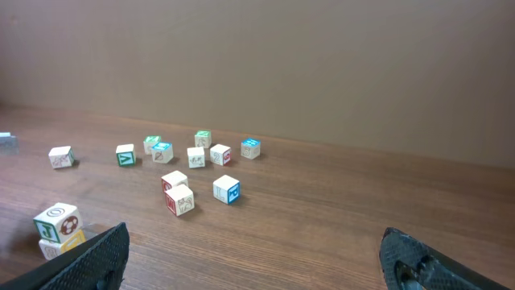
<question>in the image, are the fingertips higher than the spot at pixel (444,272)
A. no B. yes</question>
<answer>B</answer>
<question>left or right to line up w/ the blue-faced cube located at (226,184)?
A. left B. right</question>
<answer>A</answer>
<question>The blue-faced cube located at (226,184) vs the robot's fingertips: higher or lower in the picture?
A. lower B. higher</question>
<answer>B</answer>
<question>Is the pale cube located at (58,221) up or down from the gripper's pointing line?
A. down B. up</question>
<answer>A</answer>
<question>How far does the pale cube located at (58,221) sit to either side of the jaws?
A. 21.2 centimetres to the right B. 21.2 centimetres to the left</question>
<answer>B</answer>
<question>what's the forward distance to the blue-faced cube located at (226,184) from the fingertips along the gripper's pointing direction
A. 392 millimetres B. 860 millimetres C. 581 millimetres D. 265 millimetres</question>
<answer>D</answer>
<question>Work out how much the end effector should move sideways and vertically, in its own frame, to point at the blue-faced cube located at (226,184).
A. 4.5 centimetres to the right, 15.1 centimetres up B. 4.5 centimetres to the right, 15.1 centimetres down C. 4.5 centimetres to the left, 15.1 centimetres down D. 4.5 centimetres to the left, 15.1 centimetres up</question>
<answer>C</answer>
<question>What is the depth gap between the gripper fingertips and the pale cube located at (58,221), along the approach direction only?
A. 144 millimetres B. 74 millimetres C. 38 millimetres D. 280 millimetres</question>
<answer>A</answer>
